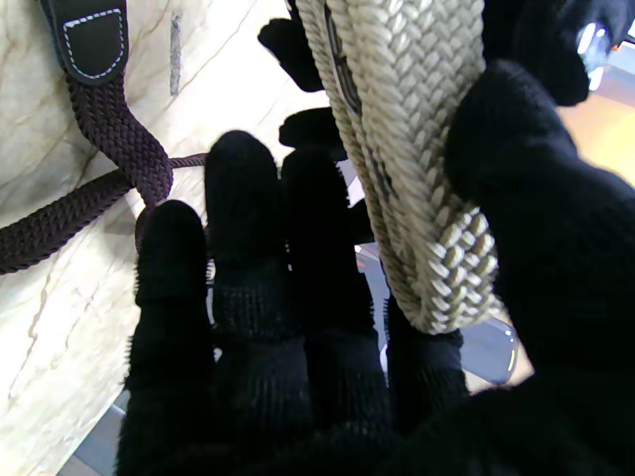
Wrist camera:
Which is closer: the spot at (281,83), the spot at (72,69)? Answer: The spot at (72,69)
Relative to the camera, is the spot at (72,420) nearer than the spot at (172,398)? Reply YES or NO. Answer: NO
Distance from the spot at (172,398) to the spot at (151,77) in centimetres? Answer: About 18.6 cm
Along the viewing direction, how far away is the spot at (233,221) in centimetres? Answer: About 8.9 cm
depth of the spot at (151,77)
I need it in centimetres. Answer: About 21.0 cm
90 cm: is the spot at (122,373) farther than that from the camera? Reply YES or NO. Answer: NO
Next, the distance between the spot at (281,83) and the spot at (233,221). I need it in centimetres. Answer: About 32.2 cm
